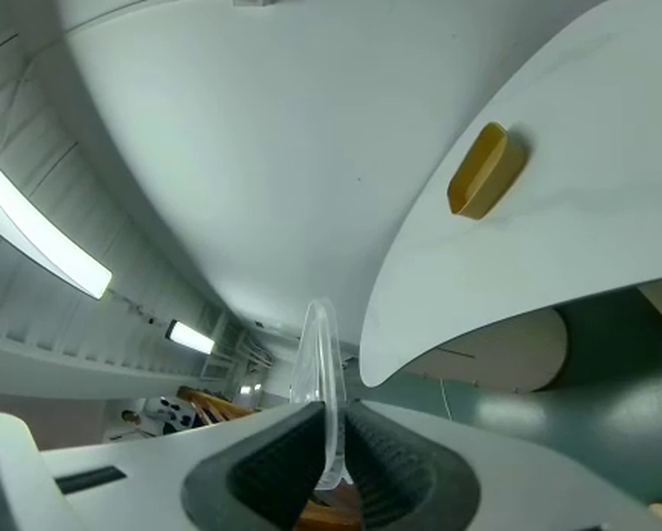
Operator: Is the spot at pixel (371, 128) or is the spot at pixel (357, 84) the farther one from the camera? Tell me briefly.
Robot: The spot at pixel (371, 128) is farther.
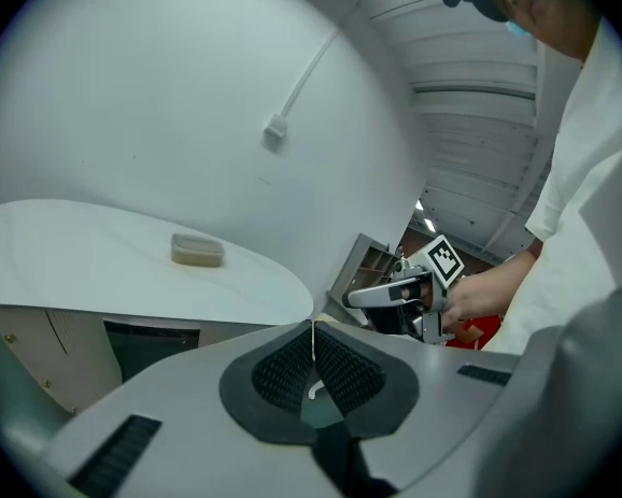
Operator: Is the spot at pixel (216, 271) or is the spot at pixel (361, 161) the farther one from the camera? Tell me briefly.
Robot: The spot at pixel (361, 161) is farther.
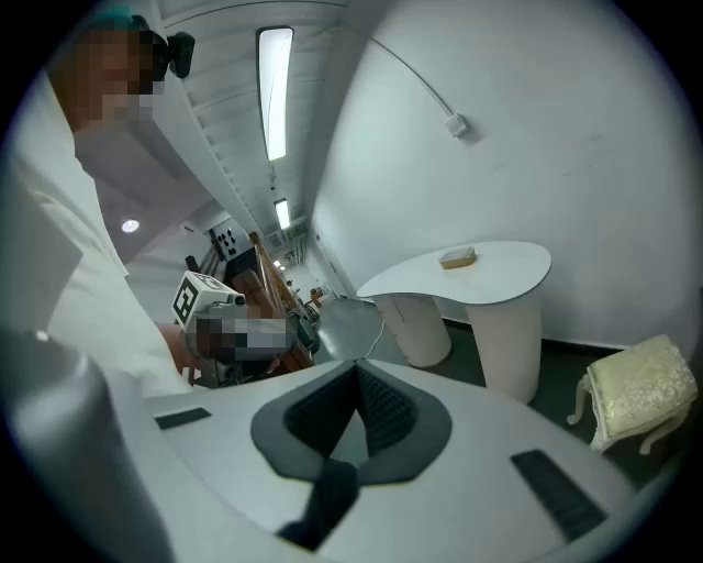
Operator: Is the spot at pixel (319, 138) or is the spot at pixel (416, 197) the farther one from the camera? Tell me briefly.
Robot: The spot at pixel (319, 138) is farther.
